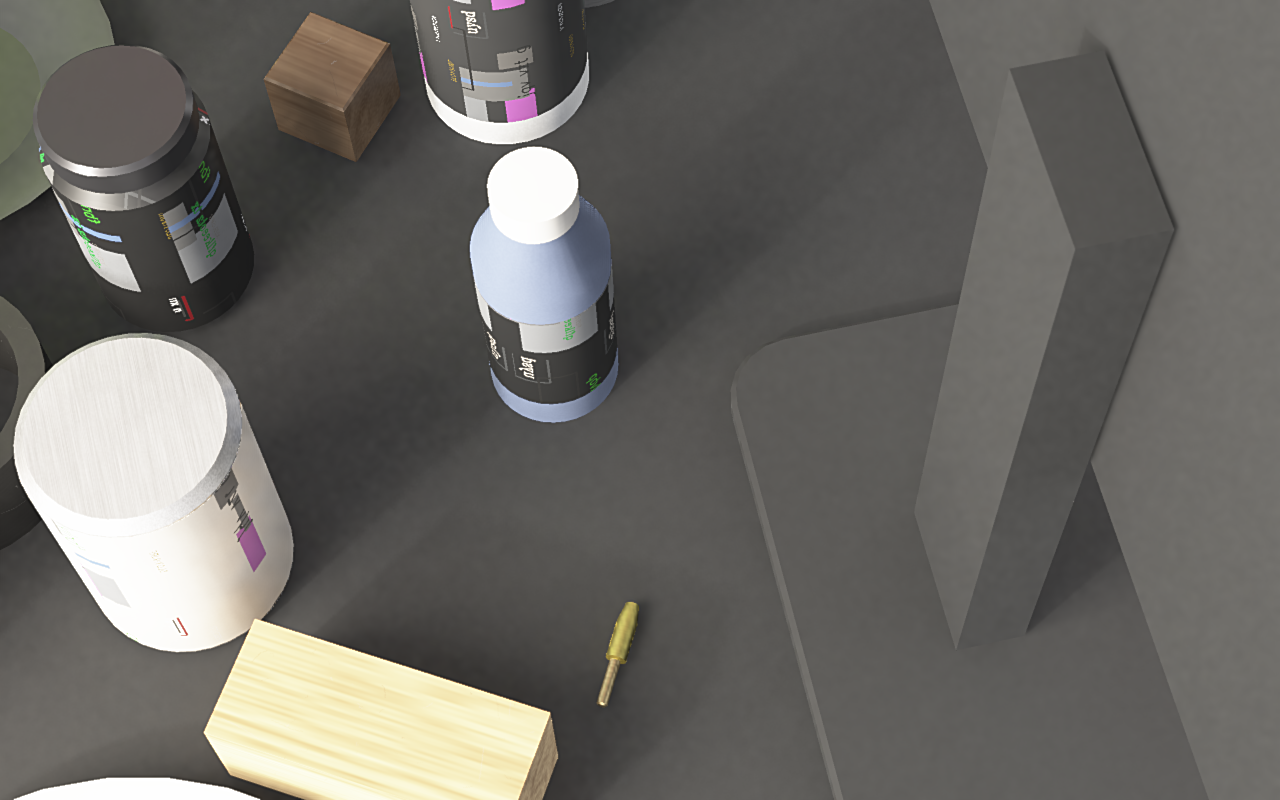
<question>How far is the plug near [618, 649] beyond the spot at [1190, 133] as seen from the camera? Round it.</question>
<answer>26cm</answer>
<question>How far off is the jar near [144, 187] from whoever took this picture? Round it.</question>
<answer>75cm</answer>
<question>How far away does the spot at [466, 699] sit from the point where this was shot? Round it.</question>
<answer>72cm</answer>
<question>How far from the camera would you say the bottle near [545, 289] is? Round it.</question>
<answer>74cm</answer>
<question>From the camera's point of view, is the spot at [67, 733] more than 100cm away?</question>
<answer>No</answer>
